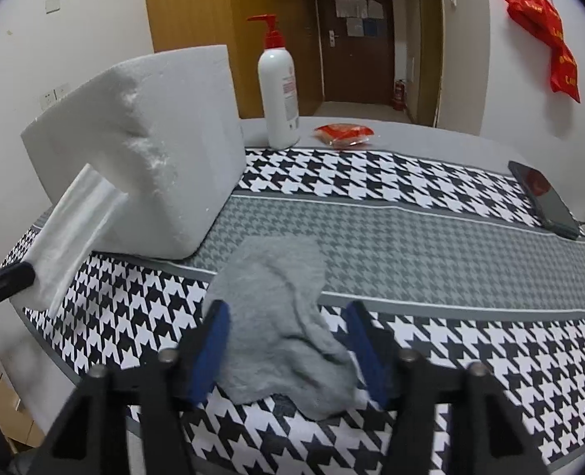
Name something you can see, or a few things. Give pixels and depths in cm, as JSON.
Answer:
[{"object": "grey cloth", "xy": [282, 314], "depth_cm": 14.7}]

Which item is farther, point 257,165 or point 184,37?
point 184,37

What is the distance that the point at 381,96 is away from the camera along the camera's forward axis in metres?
3.06

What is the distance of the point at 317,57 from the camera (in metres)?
2.75

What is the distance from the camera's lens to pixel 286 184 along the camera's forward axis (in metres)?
0.27

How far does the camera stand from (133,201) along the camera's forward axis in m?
0.16

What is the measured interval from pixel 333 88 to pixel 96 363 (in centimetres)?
384.2

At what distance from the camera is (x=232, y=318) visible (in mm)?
149

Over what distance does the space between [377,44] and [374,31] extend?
21.0 cm

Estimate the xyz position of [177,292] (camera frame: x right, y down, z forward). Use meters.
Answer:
(-0.086, 0.041, 0.175)

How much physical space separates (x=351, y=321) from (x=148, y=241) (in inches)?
6.51

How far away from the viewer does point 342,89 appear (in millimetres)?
3154

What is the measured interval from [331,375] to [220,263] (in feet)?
0.39

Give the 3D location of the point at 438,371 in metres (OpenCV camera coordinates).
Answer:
(0.050, 0.045, 0.067)

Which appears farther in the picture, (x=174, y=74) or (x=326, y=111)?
(x=326, y=111)

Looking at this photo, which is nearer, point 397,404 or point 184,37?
point 397,404

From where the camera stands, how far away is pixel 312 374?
0.387 ft

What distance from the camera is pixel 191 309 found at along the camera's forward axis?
163mm
